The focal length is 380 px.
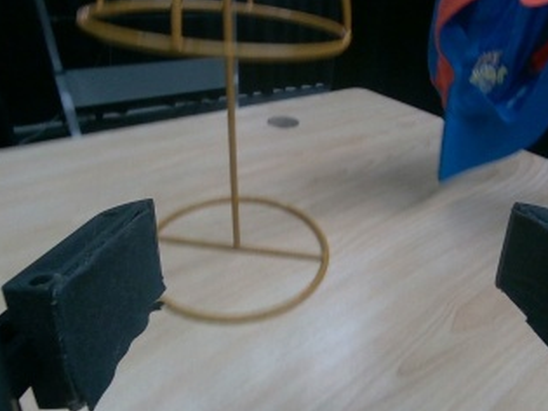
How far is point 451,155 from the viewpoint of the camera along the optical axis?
356mm

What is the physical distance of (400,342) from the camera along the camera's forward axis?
0.25m

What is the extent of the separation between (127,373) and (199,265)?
0.330 feet

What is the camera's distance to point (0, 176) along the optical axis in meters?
0.43

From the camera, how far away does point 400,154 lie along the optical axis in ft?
1.66

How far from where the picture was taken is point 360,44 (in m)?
1.54

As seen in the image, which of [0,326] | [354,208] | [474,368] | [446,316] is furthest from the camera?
[354,208]

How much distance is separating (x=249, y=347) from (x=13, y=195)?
12.05 inches

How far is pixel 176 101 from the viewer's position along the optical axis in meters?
2.27

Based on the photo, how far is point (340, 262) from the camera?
0.32 meters

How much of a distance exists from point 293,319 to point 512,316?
166 millimetres

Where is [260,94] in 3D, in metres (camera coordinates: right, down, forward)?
(-0.090, -0.739, 2.536)

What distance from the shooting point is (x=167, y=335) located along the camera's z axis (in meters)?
0.26

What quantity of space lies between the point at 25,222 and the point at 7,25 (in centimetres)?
180.7

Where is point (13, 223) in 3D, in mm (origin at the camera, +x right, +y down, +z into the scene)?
(-239, 17, 357)

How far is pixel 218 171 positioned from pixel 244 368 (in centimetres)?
26.1

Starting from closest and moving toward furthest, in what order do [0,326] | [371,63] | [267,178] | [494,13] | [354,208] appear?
[0,326] → [494,13] → [354,208] → [267,178] → [371,63]

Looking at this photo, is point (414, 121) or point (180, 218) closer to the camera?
point (180, 218)

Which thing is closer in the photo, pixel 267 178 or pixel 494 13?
pixel 494 13

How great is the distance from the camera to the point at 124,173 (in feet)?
1.44

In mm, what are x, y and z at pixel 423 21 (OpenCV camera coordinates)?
(585, -719, 1441)

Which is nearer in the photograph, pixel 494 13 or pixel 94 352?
pixel 94 352
